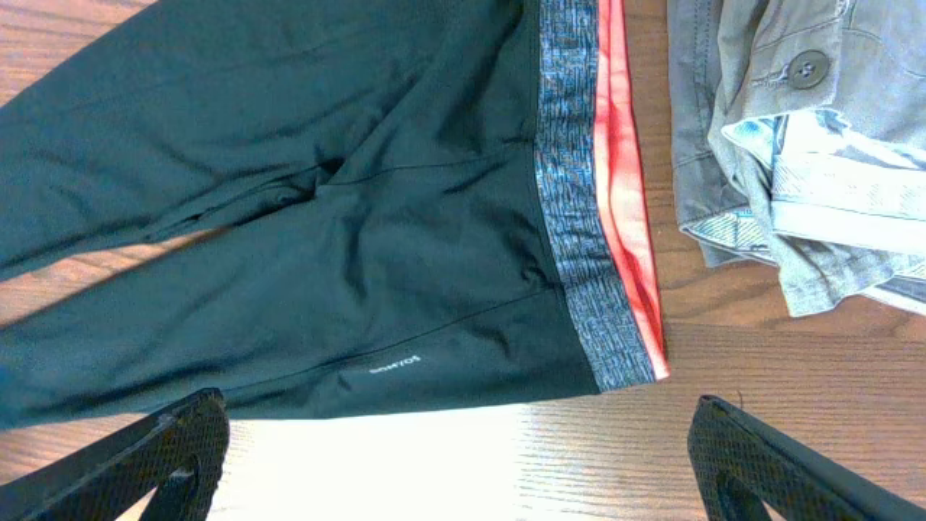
Query: Which direction, right or left, would the waistband near <579, 190> need to go to end up on the other side of the small white logo near <394, 366> as seen by the camera?
Result: left
Query: Is the waistband near <579, 190> the wrong answer to 'which is more to the right in this image, the waistband near <579, 190> or the small white logo near <394, 366>?'
Result: no
